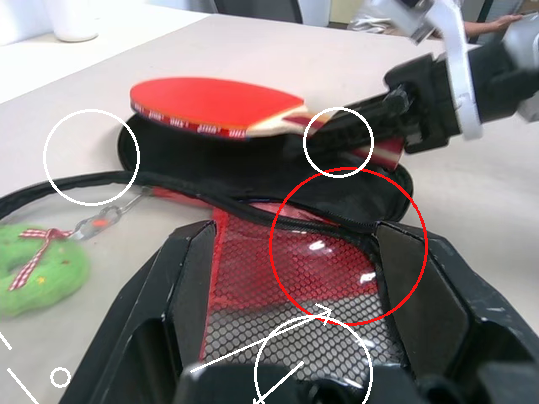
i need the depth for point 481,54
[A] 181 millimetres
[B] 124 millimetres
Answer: [A]
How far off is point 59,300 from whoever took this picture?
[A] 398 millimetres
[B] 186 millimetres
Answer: [B]
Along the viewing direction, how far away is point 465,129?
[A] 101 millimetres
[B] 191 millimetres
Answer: [B]
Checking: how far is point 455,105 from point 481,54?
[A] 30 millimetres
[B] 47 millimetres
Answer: [A]
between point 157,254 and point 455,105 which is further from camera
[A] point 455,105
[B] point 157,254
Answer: [A]
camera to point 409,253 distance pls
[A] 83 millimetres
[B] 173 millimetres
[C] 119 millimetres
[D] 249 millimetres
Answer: [A]
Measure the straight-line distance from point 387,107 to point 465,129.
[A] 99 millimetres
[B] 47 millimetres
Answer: [B]
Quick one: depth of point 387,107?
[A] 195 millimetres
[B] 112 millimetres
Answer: [A]
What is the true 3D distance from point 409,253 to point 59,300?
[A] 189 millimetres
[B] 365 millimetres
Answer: [A]
